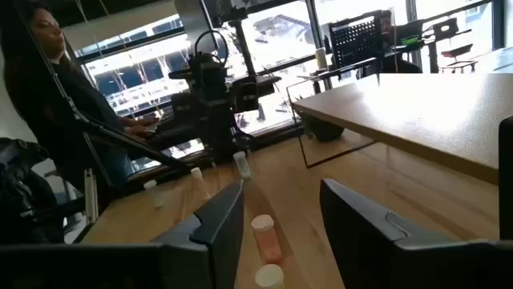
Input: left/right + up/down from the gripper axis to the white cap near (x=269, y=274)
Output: You'd move 0.4 centimetres to the left and 14.2 centimetres down.
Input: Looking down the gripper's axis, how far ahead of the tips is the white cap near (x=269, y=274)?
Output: Around 8.9 centimetres to go.
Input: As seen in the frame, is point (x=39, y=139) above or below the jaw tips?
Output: In the frame, point (x=39, y=139) is above the jaw tips.
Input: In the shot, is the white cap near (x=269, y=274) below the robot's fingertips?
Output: Yes.
